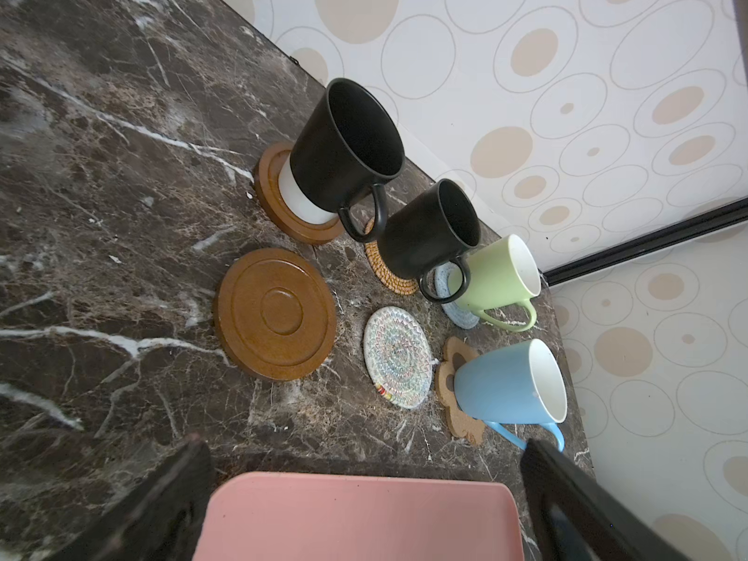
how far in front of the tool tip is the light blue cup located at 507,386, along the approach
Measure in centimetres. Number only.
18.9
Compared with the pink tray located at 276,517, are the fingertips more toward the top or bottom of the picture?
top
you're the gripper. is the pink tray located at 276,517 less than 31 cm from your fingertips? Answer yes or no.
yes
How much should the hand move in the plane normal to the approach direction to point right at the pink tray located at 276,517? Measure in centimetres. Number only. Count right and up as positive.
(-6.3, -15.2)
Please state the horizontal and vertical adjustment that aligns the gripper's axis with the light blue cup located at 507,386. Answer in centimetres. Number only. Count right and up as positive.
(+15.3, -15.7)
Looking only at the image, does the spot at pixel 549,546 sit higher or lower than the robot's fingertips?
lower
